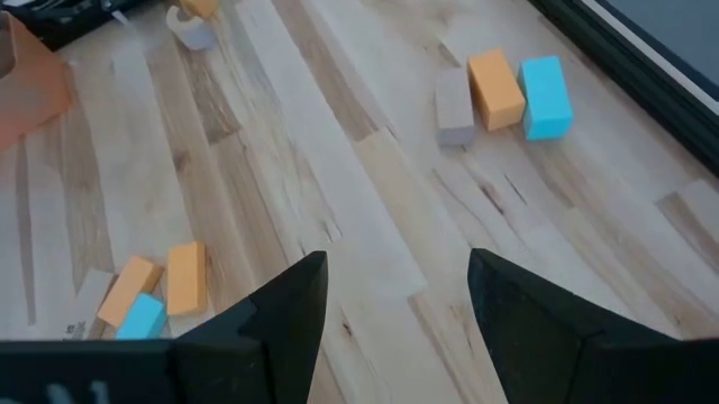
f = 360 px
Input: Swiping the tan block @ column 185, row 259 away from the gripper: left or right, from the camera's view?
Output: left
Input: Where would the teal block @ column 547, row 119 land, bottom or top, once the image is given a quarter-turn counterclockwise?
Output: top
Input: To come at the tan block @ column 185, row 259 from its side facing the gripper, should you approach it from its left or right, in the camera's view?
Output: right
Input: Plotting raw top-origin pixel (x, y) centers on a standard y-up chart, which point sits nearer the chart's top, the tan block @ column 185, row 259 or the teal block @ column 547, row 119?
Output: the tan block
